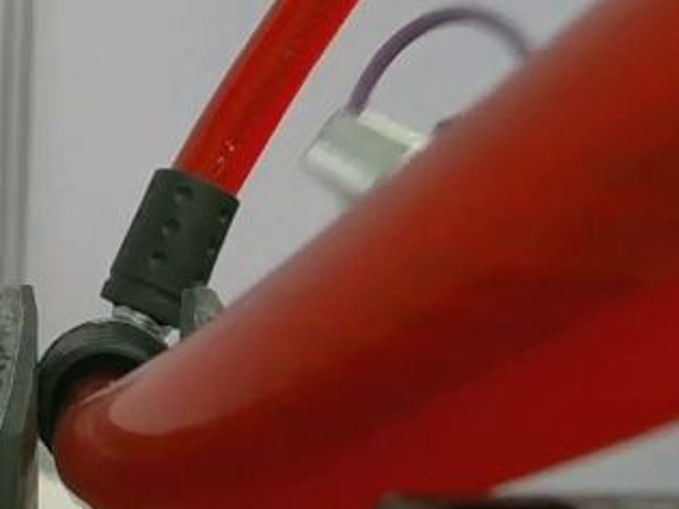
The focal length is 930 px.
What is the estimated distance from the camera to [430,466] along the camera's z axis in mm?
70

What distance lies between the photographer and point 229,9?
840mm

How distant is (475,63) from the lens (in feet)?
2.56

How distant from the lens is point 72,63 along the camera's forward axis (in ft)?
2.97

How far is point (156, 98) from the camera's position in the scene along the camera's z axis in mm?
881

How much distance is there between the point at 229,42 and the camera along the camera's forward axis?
33.30 inches

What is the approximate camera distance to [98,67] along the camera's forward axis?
895 millimetres

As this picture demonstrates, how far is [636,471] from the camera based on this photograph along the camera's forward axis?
802 mm

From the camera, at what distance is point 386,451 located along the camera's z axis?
0.07 metres
